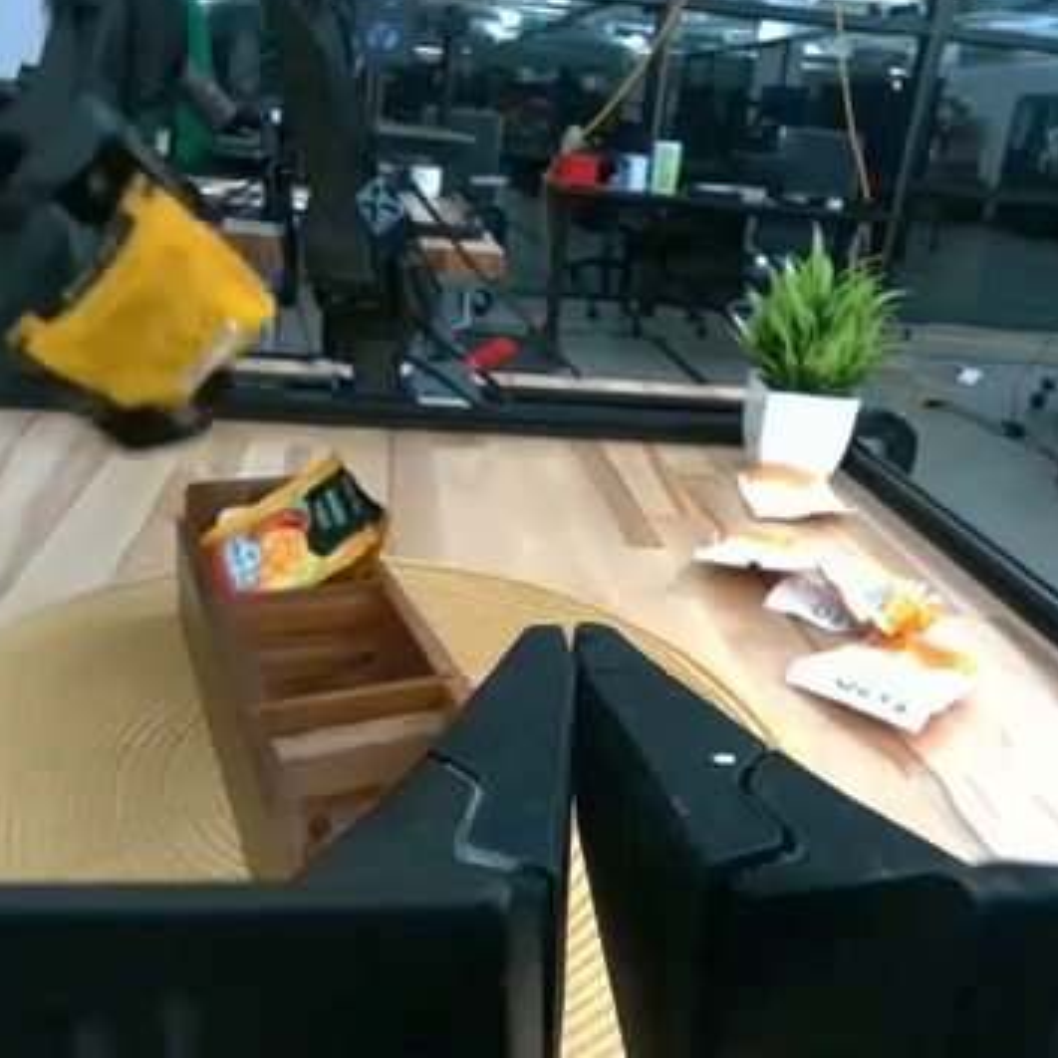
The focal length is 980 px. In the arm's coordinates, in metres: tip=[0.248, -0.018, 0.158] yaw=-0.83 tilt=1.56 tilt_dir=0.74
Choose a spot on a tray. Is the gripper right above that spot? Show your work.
Tray: at (243, 730)
Where the gripper would land: below the image
Error right in the image: about -0.085 m
Error up in the image: about 0.167 m
Image right, in the arm's axes = (cos(yaw), sin(yaw)) = (cos(-0.83), sin(-0.83)) = (0.675, -0.738)
Image up, in the arm's axes = (-sin(yaw), cos(yaw)) = (0.738, 0.675)
Move = error right * image right + error up * image up = -0.085 * (0.675, -0.738) + 0.167 * (0.738, 0.675) = (0.066, 0.175) m
New position = tip + move = (0.248, -0.018) + (0.066, 0.175) = (0.314, 0.157) m
Length of the move = sqrt(0.066^2 + 0.175^2) = 0.187 m
Lined up (within 0.02 m)? 0.187 >= 0.02, so no
